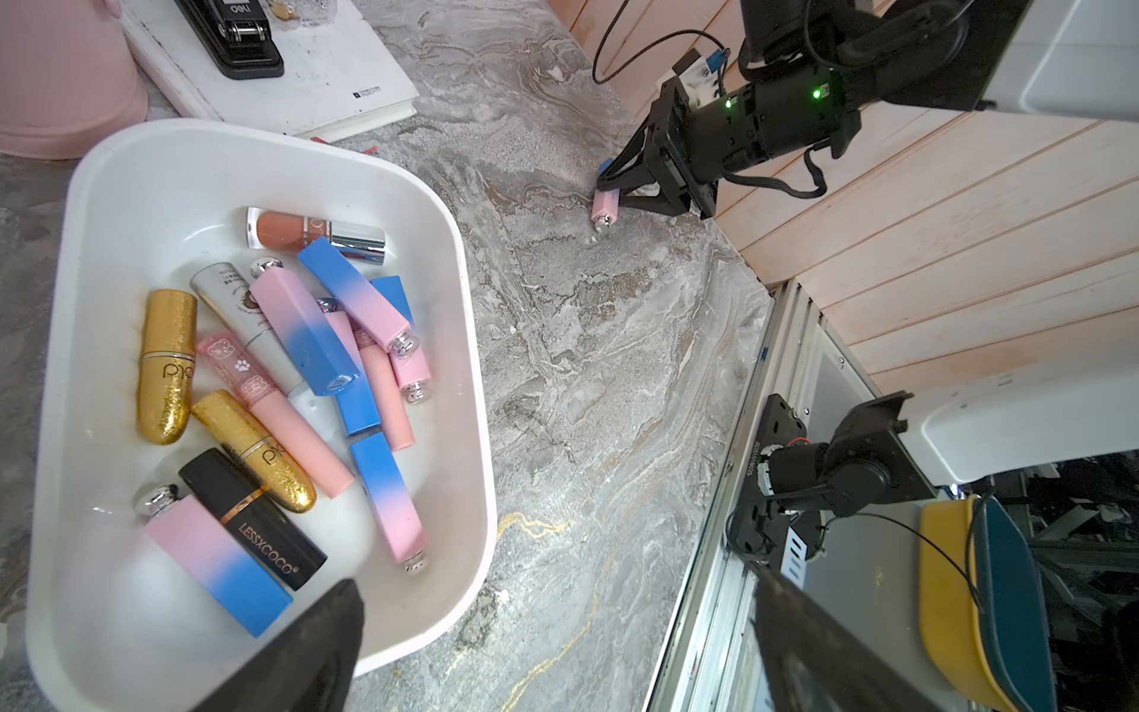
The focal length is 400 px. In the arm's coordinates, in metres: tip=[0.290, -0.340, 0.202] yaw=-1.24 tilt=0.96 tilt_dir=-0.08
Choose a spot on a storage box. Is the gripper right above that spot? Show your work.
Storage box: at (132, 639)
Spot straight below the gripper: (414, 556)
Error right in the image ≈ -0.112 m
Error up in the image ≈ -0.026 m
Image right, in the arm's axes = (cos(yaw), sin(yaw)) = (cos(-1.24), sin(-1.24)) = (0.325, -0.946)
Image up, in the arm's axes = (-sin(yaw), cos(yaw)) = (0.946, 0.325)
Move = error right * image right + error up * image up = -0.112 * (0.325, -0.946) + (-0.026) * (0.946, 0.325) = (-0.061, 0.098) m
New position = tip + move = (0.290, -0.340) + (-0.061, 0.098) = (0.229, -0.242) m
Length of the move = sqrt((-0.061)^2 + 0.098^2) = 0.115 m
Lined up (within 0.02 m)? 0.115 >= 0.02, so no
